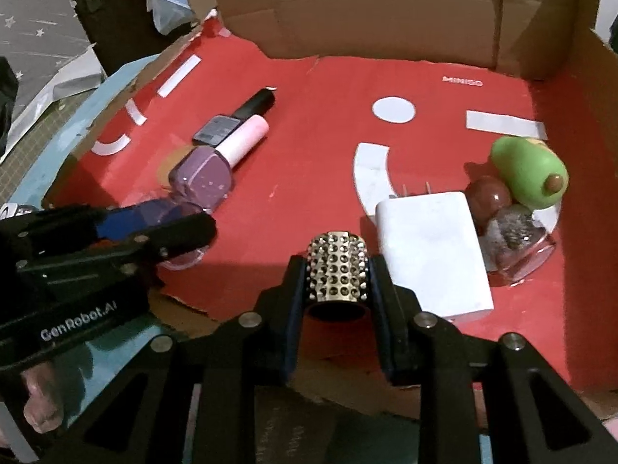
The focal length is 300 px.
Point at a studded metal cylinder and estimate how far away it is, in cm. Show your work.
Location: (335, 254)
Edge pixels: (308, 276), (367, 276)
Size in the image = 367 − 308 = 59 px
Actual size ≈ 2.2 cm
Distance = focal length × actual size / size in the image = 300 × 2.2 / 59 = 11.2 cm
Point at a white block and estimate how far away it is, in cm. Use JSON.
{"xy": [427, 236], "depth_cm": 12.2}
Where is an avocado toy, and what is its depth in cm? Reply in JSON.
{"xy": [535, 174], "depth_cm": 12.0}
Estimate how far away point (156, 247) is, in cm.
11.6
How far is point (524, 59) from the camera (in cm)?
20.6
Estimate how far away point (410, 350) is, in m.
0.071
